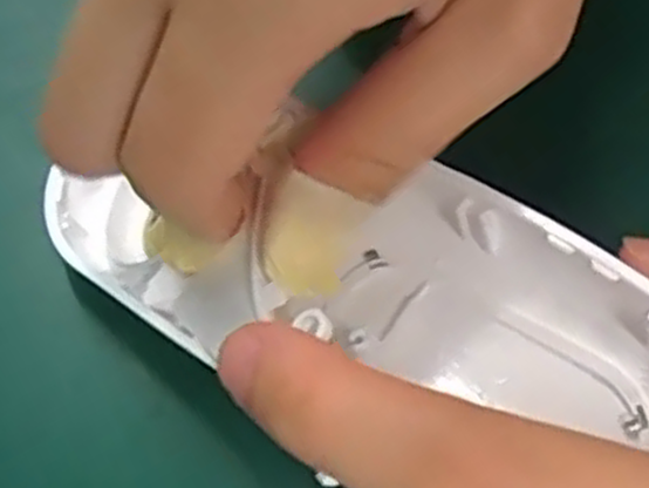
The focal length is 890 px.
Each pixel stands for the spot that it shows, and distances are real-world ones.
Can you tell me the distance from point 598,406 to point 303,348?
61mm

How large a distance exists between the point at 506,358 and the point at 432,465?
0.061m

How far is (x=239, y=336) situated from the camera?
13.9 cm

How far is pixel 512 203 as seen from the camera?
159 millimetres

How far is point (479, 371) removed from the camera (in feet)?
0.554

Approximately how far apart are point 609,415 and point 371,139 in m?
0.063

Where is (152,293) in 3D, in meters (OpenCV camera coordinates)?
(-0.033, 0.009, 0.168)

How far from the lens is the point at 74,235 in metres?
0.188

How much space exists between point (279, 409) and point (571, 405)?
62mm

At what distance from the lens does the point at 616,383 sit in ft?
0.529

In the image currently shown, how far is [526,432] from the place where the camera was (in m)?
0.115

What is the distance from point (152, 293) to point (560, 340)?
75mm

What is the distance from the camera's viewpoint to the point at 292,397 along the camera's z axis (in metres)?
0.125

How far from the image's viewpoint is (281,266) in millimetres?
153

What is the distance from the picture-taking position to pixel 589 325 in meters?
0.165

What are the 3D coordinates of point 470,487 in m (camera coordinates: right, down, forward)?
(0.016, 0.027, 0.108)

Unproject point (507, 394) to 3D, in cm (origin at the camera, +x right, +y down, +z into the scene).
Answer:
(3.2, 2.6, 16.7)
